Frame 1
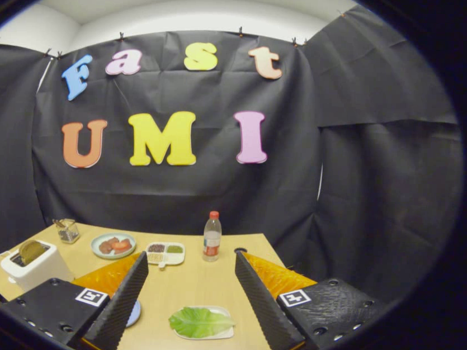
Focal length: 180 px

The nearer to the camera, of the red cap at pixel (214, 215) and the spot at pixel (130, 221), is the red cap at pixel (214, 215).
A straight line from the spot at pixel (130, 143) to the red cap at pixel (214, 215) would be 617 millimeters long.
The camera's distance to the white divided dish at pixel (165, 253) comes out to 595 millimeters.
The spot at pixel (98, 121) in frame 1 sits 736 millimeters from the camera.
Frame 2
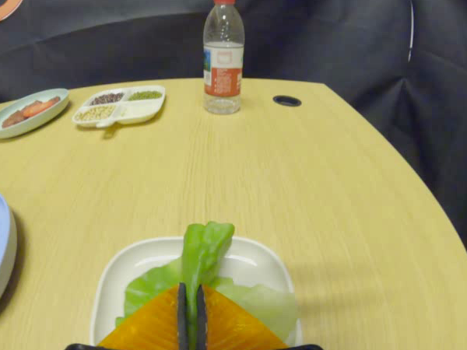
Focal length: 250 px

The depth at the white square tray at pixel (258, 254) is 191 millimeters.
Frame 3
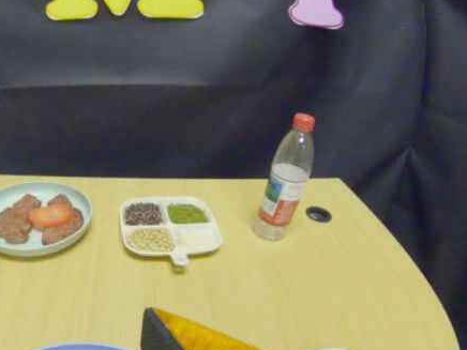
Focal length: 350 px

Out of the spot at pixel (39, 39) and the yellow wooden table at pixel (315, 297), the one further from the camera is the spot at pixel (39, 39).
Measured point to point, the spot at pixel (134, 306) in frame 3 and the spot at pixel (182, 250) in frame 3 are 128 millimeters apart.
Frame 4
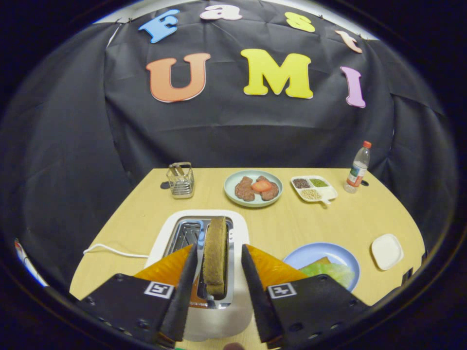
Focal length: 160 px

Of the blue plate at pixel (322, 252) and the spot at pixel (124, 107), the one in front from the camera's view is the blue plate at pixel (322, 252).
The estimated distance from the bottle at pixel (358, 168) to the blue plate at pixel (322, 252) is 379 millimeters.
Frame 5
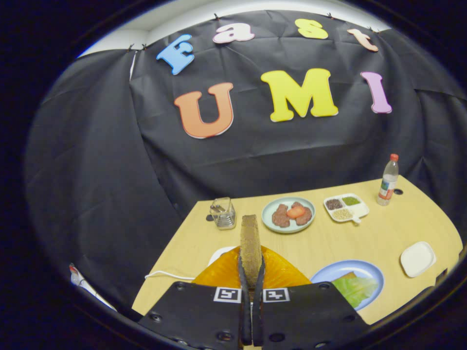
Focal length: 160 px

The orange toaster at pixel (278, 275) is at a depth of 81 millimeters.
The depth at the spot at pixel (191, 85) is 687 millimeters.
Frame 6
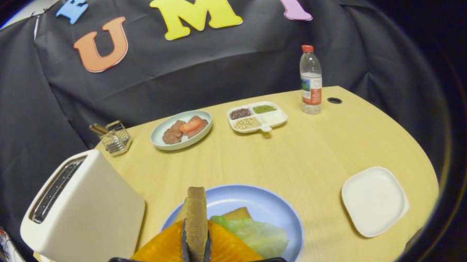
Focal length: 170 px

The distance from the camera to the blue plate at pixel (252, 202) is 238 millimeters.
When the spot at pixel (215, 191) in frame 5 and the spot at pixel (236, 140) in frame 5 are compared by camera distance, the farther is the spot at pixel (215, 191) in frame 5.
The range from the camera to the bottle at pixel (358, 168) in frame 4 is 436 millimeters.
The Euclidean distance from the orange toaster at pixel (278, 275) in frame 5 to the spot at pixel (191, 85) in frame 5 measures 914 millimeters.
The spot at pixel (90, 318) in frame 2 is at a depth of 132 millimeters.
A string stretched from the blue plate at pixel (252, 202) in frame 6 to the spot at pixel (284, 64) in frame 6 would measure 721 millimeters.
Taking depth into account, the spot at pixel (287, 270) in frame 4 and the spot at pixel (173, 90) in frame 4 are 812 millimeters apart.
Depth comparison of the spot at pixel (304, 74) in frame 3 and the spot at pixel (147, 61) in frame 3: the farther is the spot at pixel (304, 74) in frame 3.
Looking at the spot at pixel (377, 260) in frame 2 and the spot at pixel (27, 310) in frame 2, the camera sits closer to the spot at pixel (27, 310) in frame 2.
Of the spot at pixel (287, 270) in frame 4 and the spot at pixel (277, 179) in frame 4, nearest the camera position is the spot at pixel (287, 270) in frame 4.
